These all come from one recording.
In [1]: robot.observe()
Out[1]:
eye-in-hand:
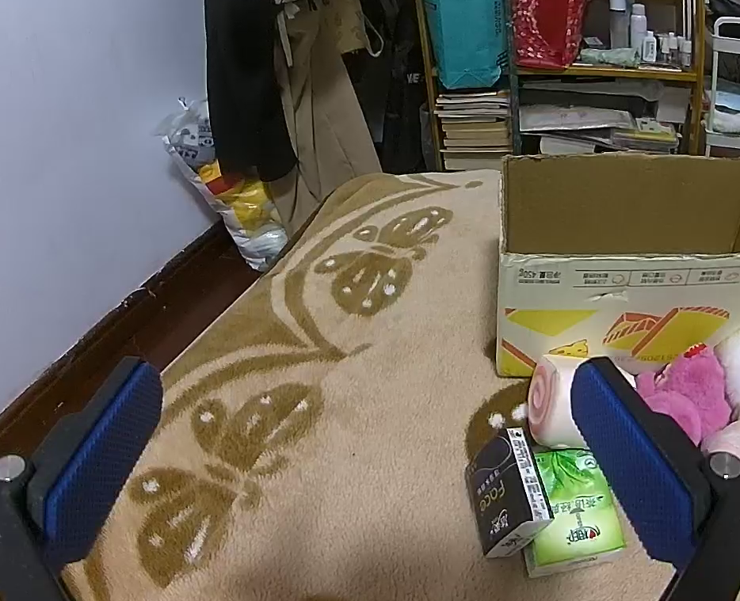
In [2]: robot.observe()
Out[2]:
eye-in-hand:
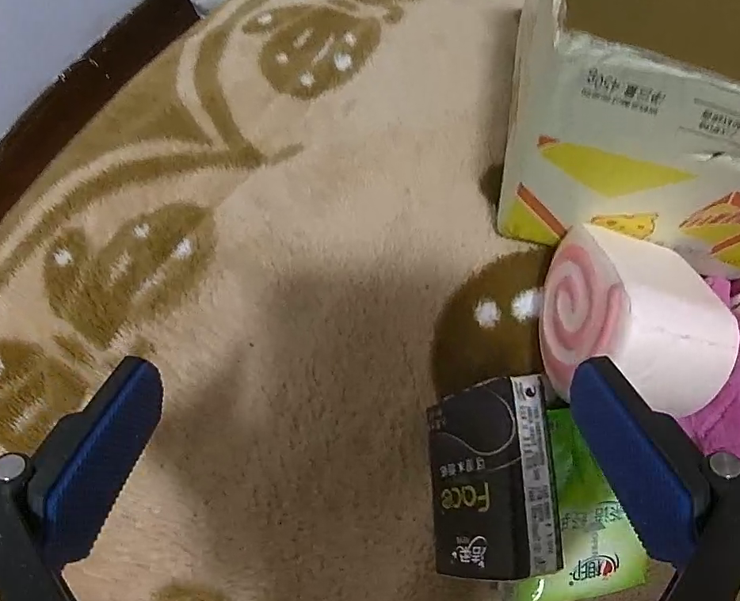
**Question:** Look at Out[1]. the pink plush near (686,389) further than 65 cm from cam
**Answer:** No

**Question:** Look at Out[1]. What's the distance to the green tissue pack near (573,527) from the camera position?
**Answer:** Approximately 23.4 cm.

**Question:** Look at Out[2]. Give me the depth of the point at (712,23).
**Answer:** About 19.5 cm.

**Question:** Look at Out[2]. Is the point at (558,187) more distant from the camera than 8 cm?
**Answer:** Yes

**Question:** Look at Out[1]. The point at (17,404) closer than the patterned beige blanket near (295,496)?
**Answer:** No

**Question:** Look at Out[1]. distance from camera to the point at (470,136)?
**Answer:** It's 113.4 cm away.

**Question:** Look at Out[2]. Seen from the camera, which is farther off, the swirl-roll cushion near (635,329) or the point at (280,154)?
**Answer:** The point at (280,154), I'd say.

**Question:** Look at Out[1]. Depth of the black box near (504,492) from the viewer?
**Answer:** Estimated at 24.3 cm.

